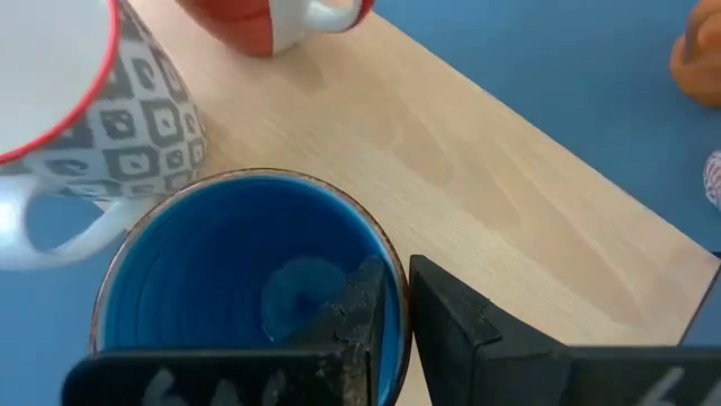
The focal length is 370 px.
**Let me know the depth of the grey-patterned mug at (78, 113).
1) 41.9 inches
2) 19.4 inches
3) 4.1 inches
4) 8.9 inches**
3

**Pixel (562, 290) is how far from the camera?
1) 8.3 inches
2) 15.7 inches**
1

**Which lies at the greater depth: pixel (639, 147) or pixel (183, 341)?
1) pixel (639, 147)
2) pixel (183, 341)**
1

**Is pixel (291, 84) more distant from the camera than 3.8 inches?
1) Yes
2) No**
1

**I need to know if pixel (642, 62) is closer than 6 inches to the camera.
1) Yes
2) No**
2

